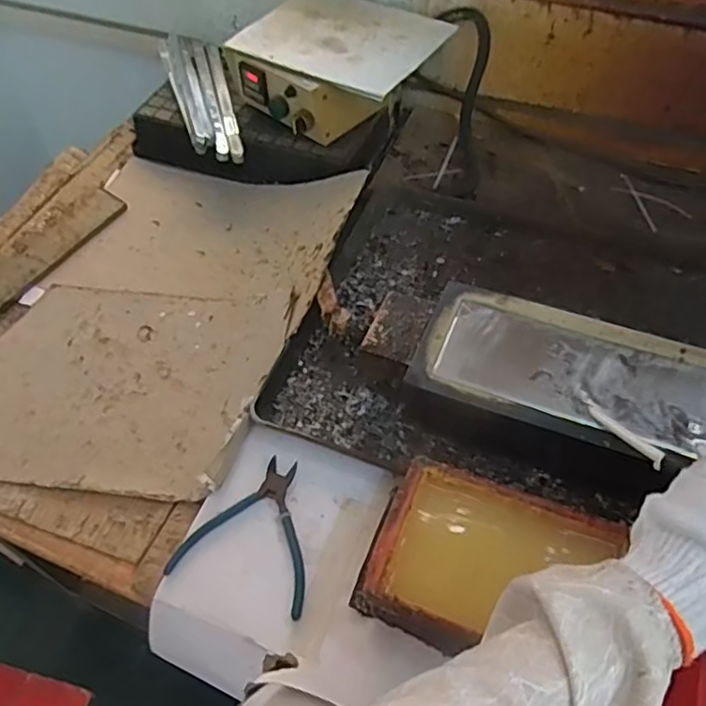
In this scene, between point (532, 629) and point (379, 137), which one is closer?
point (532, 629)

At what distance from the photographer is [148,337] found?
78.3 centimetres

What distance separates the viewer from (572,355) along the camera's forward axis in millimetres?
611

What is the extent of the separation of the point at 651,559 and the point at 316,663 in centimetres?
28.4

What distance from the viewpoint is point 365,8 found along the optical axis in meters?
0.936

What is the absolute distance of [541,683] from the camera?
0.309 metres

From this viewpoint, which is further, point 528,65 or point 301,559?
point 528,65

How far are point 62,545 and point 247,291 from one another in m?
0.352

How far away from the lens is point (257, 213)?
0.898 m

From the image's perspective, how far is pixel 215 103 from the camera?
945 millimetres

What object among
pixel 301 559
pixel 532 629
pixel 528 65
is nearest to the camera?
pixel 532 629

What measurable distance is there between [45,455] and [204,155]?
1.475 ft

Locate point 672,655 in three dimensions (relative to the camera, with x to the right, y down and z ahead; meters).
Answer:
(0.170, 0.161, 0.344)

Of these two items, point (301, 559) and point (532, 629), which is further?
point (301, 559)

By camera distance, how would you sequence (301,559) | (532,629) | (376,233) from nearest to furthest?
1. (532,629)
2. (301,559)
3. (376,233)

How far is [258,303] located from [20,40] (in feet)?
3.181

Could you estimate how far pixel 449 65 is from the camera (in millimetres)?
984

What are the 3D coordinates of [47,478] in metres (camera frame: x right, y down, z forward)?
(-0.318, 0.131, 0.673)

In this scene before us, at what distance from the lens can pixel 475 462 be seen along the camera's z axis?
63.4 centimetres

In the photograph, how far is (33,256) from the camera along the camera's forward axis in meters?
0.854

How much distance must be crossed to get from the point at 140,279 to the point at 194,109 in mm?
264

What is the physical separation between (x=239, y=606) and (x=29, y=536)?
245 mm

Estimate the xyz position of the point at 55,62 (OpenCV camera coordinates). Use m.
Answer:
(-0.641, -0.627, 1.396)
